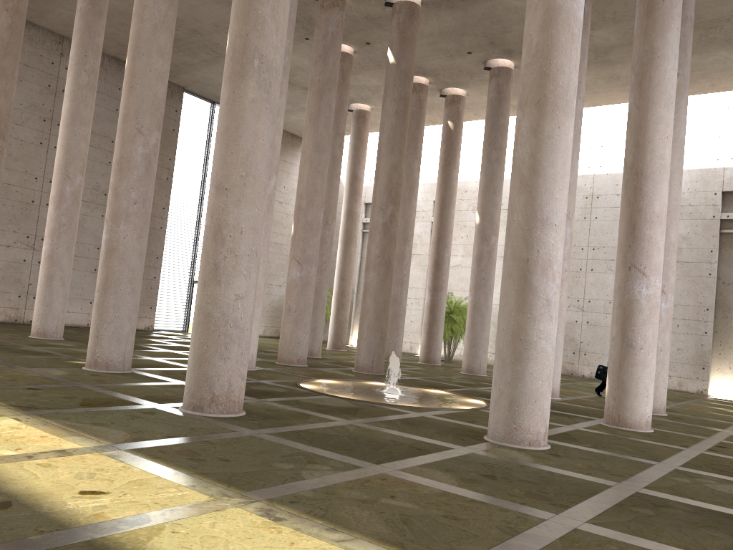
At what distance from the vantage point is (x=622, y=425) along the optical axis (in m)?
11.2

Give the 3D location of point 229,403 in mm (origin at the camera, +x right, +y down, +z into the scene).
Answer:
(-1796, 1683, 8315)

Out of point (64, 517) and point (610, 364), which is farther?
point (610, 364)

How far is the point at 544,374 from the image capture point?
8.38 metres

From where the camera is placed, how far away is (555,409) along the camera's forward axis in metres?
13.2

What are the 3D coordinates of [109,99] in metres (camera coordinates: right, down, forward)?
(-9.99, -6.80, 24.65)

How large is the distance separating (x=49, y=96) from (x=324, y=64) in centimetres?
1157

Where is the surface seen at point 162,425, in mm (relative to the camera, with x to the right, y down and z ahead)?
(-2350, 1724, 7299)

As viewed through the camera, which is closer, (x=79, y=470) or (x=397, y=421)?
(x=79, y=470)

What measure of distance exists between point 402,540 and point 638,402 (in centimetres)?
821

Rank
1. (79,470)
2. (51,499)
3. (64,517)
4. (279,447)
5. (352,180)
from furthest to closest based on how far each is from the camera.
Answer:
(352,180) > (279,447) > (79,470) > (51,499) > (64,517)

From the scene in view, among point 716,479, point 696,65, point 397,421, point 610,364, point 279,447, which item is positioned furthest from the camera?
point 696,65

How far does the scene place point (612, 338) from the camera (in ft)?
38.0

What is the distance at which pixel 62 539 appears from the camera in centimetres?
370

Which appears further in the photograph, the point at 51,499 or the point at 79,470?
the point at 79,470

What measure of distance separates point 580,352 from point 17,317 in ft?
69.1

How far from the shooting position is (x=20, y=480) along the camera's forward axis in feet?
15.5

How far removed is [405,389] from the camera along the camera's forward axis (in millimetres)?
13874

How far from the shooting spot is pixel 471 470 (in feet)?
21.8

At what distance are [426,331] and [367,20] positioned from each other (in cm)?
1102

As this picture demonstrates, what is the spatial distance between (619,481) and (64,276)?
15.4 m

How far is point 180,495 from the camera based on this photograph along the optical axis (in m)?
4.77

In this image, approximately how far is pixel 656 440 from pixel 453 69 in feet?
51.8
